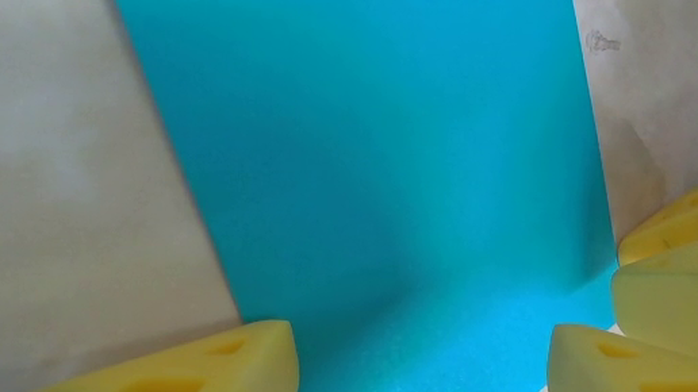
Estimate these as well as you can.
From the hand camera, give the teal paper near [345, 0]'s vertical offset from the gripper centerline.
=> 2.2 in up.
Side offset from my fingertips to the teal paper?
=> 0.5 in to the left.
How far should I advance the hand so its fingertips are level with the teal paper?
=> 1.1 in.
